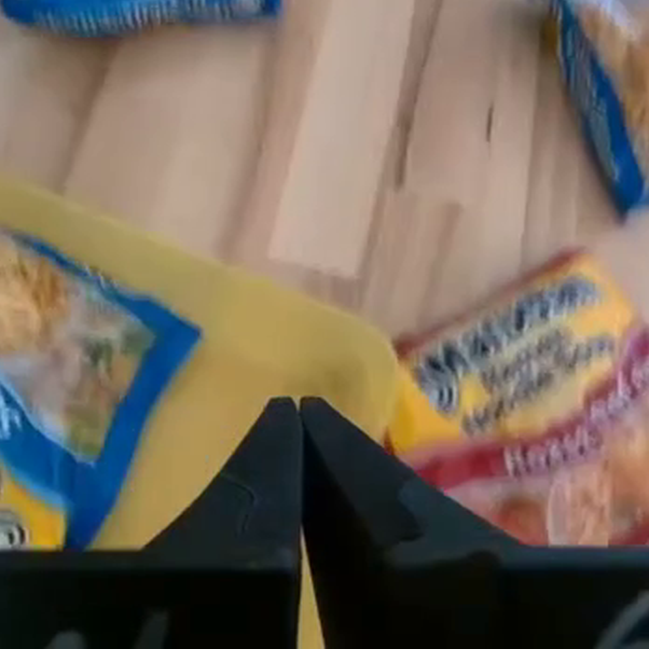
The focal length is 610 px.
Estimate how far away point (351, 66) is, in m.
0.31
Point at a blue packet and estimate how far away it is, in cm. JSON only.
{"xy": [82, 6], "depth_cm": 27.1}
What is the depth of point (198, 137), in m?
0.29
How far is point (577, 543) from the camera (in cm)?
21.9
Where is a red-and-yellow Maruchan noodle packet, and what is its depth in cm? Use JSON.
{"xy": [562, 435], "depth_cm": 23.5}
